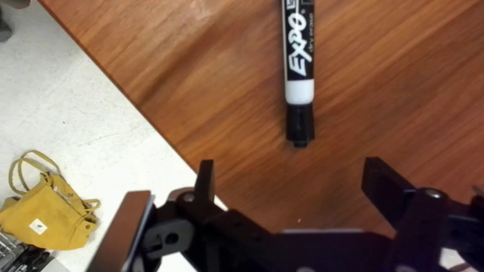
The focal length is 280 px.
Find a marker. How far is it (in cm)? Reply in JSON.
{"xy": [303, 76], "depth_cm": 16.0}
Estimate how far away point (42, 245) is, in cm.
102.0
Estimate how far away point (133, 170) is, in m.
1.027
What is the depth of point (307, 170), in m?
0.186
